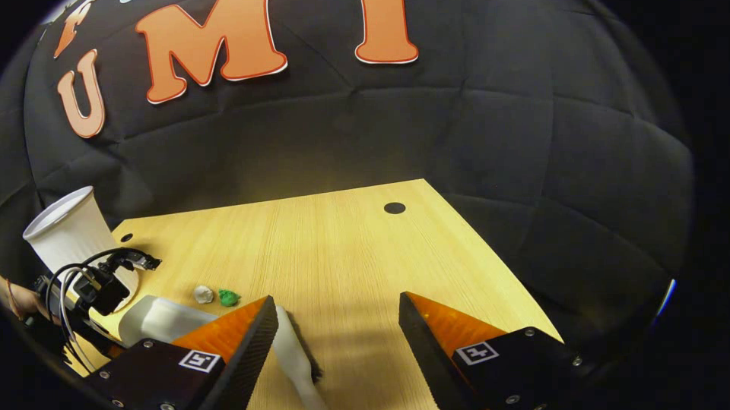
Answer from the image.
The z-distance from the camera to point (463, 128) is 24.7 inches.
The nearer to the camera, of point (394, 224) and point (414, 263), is point (414, 263).
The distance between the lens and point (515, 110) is 23.9 inches.
